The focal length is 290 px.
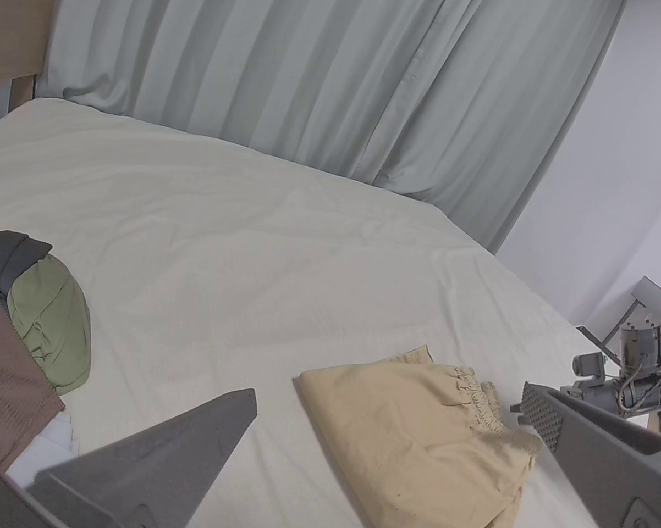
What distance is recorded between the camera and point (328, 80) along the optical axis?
1028 millimetres

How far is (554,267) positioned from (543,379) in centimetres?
169.8

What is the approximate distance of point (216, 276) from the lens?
0.424 m

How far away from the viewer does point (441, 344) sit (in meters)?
0.477

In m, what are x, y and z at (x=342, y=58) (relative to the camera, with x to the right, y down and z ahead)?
(0.022, -0.822, 0.987)

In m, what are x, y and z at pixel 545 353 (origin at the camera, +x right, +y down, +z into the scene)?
(0.520, 0.232, 0.564)

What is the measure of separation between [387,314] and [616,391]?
0.378 meters

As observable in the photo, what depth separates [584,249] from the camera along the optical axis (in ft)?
4.946

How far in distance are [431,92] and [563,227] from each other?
1.390m

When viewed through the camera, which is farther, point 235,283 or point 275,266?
point 275,266

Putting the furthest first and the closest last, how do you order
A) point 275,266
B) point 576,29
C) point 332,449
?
point 576,29 > point 275,266 > point 332,449

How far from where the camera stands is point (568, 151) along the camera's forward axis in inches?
59.66

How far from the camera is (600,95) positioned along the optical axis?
4.138ft

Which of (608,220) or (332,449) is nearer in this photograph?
(332,449)

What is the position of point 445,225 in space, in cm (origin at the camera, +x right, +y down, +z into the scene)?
(55.5, -18.8, 130.5)

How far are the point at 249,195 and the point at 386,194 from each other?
80.9 centimetres

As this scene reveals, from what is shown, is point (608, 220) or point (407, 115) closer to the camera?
point (407, 115)

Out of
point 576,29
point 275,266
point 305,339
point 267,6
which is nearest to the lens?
point 305,339

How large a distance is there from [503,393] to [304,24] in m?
1.275

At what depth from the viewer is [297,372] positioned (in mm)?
339

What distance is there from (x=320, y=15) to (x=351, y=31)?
135 mm

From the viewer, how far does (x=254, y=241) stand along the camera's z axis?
54.4 cm

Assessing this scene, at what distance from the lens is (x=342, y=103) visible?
3.727 ft
